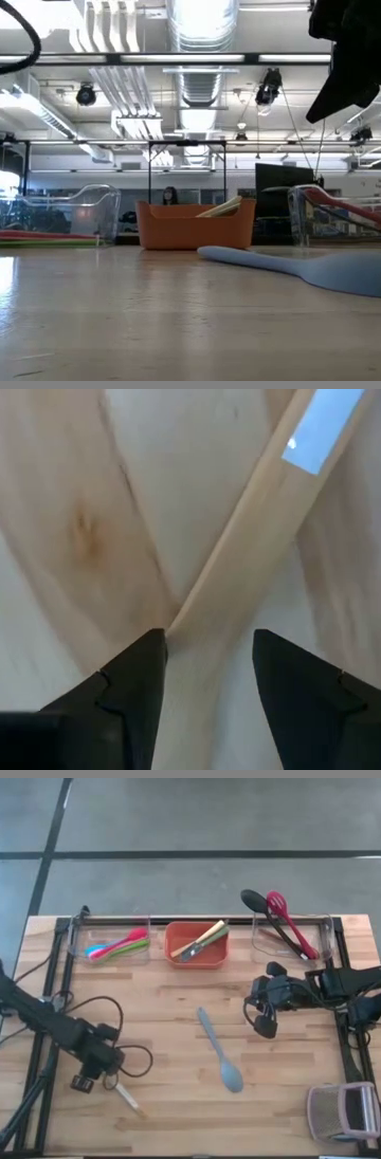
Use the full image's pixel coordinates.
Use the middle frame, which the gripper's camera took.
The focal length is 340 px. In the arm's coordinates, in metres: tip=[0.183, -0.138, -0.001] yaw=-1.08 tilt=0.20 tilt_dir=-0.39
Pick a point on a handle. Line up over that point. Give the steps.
Handle: pixel (250, 569)
Where the gripper would land: (209, 640)
Gap right in the picture ≈ 0.012 m
Gap up in the picture ≈ 0.024 m
Picture right, in the arm's axes = (cos(yaw), sin(yaw)) = (cos(-1.08), sin(-1.08)) = (0.471, -0.882)
Picture up, in the arm's axes = (-sin(yaw), cos(yaw)) = (0.882, 0.471)
Move = gap right × picture right + gap up × picture up = 0.012 × (0.471, -0.882) + 0.024 × (0.882, 0.471) = (0.027, 0.001) m
Target = tip + move = (0.183, -0.138) + (0.027, 0.001) = (0.210, -0.137) m
Length of the move = √(0.027² + 0.001²) = 0.027 m
Lined up before moving (within 0.02 m)? 0.027 ≥ 0.02, so no
